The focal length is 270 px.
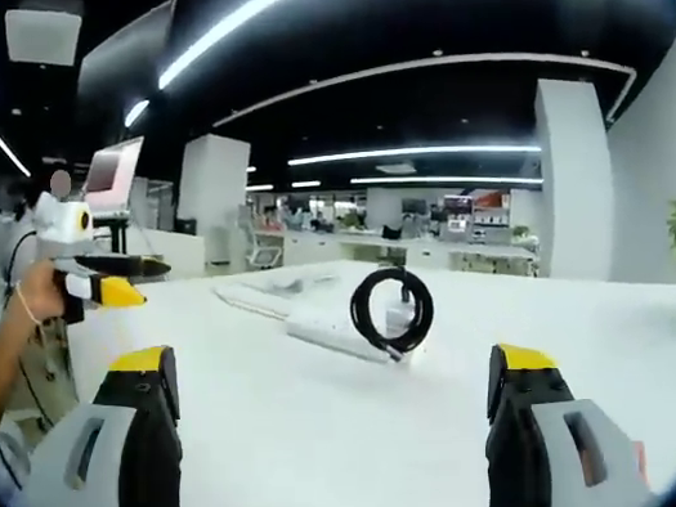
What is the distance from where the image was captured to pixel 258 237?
3.664 m

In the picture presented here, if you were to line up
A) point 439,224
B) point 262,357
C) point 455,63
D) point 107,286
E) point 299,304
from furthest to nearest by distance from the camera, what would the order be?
point 439,224 → point 455,63 → point 299,304 → point 262,357 → point 107,286

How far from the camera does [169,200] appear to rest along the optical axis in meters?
4.629

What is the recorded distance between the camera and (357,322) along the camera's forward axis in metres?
0.280

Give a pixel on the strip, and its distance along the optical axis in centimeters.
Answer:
[326, 333], 37.0 centimeters

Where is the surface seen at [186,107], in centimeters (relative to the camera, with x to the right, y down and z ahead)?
(-254.1, -238.9, 353.7)

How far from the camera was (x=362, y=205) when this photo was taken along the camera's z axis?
17.315ft

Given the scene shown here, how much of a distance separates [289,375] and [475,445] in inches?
8.28

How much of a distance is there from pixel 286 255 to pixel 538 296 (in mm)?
3018

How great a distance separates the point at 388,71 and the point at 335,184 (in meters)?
2.885

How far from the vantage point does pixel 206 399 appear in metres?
0.219

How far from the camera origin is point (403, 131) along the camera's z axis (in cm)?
424.8

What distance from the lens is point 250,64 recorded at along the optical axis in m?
2.616

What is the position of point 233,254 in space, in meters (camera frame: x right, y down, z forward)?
(-1.710, 0.028, 4.253)

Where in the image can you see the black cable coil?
(390, 309)

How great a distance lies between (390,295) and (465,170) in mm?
4948

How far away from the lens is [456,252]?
7.786 feet

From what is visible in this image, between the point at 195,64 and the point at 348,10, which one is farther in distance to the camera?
the point at 195,64

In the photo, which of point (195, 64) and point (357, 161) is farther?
point (357, 161)
